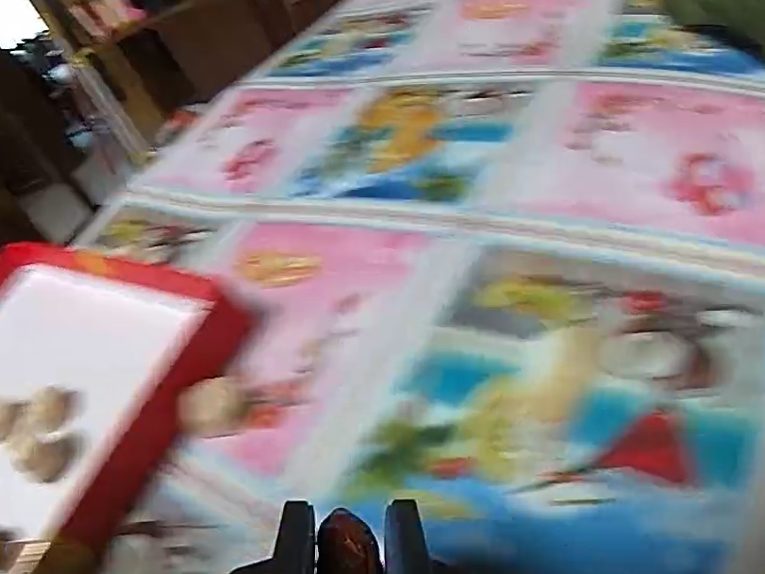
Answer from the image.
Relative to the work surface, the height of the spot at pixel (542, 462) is 0 millimetres.
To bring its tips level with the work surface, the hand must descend 43 millimetres.
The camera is 157 millimetres above the work surface.
